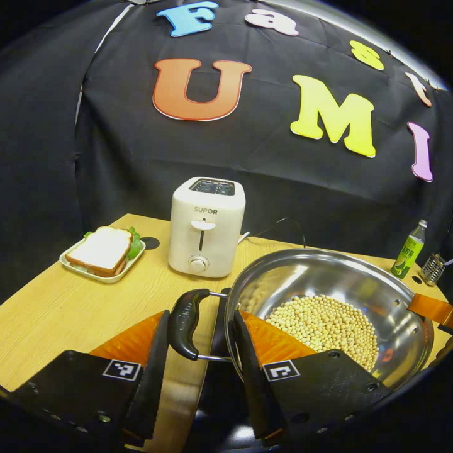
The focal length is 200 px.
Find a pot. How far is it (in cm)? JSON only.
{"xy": [300, 272], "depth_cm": 23.4}
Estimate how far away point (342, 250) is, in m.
0.63
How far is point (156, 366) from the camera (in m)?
0.07
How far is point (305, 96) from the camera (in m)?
0.46
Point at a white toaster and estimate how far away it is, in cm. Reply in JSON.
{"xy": [207, 206], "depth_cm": 29.0}
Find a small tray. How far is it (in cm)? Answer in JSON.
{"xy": [68, 265], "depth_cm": 28.8}
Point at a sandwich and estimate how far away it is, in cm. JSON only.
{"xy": [110, 247], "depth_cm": 33.1}
